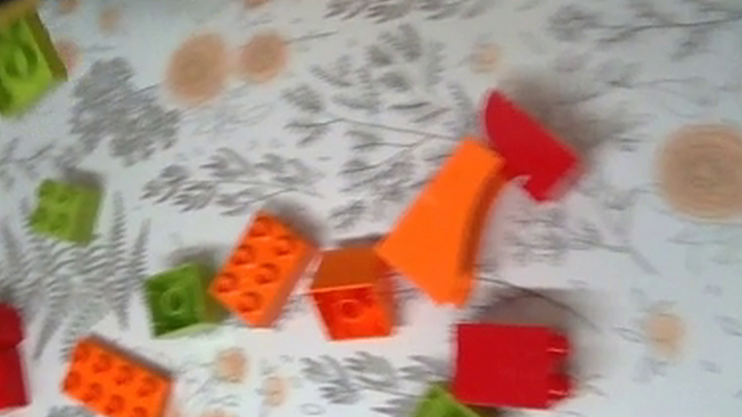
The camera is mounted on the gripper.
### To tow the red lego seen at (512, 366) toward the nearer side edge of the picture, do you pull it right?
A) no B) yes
B

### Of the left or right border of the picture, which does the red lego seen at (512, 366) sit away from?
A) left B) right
A

